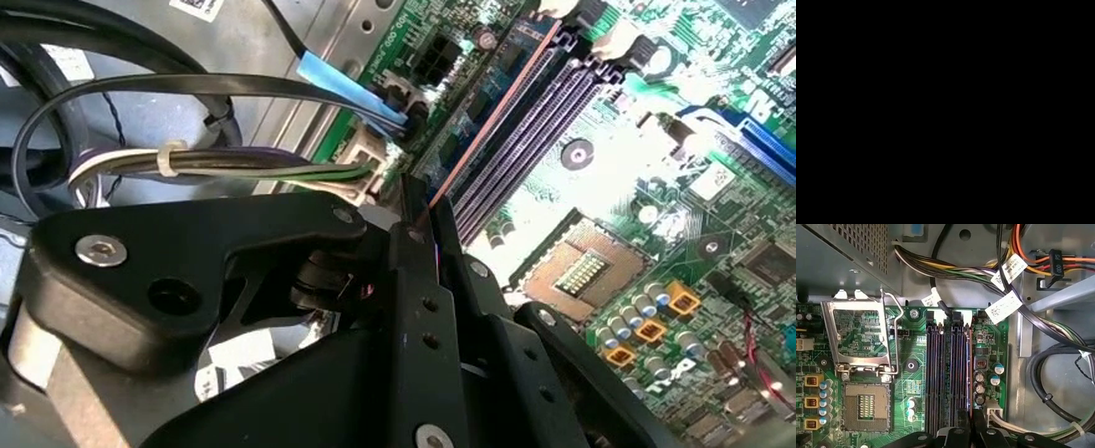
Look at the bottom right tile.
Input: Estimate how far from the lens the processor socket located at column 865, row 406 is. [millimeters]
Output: 189 millimeters.
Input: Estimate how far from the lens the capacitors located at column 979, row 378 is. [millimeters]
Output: 176 millimeters.
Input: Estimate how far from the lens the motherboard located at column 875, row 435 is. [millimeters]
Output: 190 millimeters.
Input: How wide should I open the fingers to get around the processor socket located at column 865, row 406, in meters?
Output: 0.039 meters.
